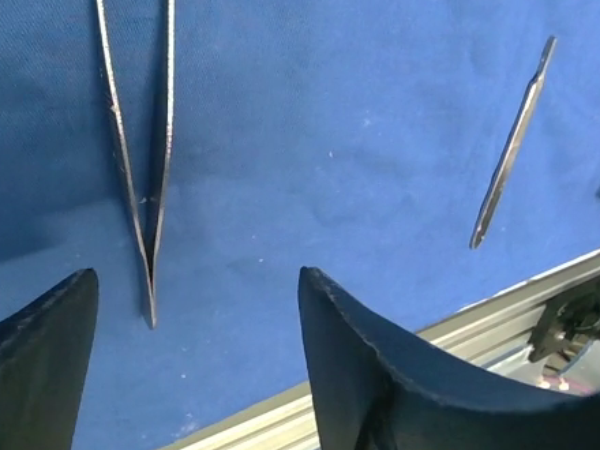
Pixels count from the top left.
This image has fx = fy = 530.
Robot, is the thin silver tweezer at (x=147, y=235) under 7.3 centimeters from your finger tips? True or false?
true
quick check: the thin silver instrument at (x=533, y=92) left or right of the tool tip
That's right.
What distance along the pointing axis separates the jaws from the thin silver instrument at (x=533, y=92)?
Around 120 millimeters forward.
